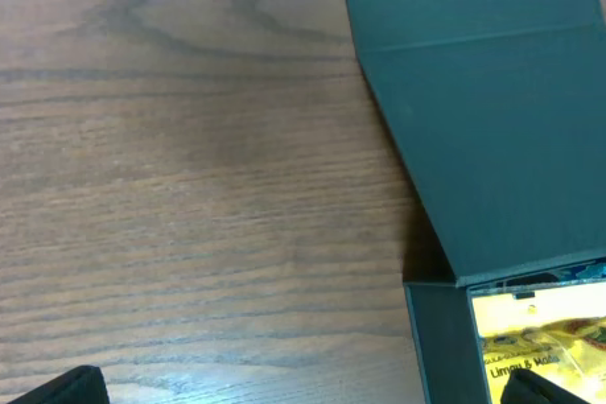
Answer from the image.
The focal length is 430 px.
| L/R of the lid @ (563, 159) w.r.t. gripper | Right. |
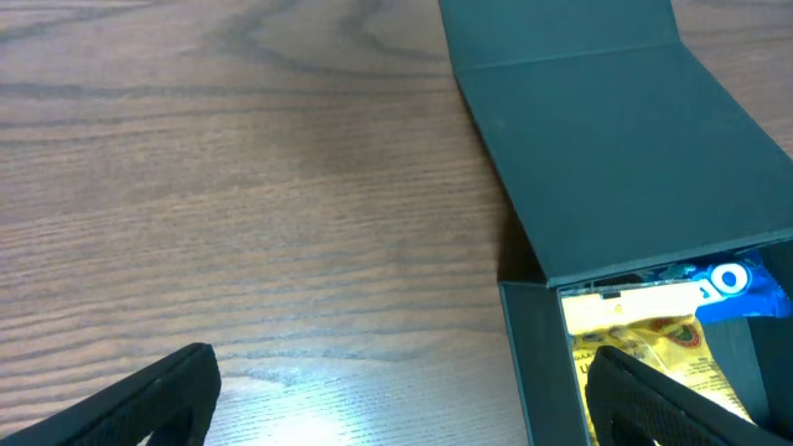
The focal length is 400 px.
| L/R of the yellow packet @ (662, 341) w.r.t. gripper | Right. |
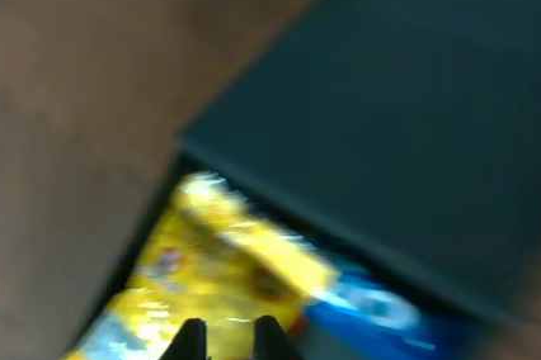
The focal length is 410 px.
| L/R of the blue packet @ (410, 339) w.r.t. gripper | Right. |
